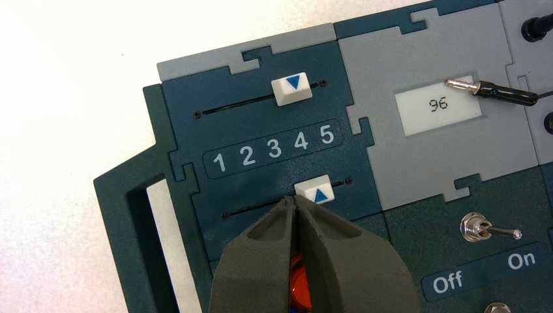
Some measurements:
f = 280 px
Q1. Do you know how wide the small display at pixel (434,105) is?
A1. 2.5 cm

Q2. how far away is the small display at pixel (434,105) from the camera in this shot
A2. 16.2 cm

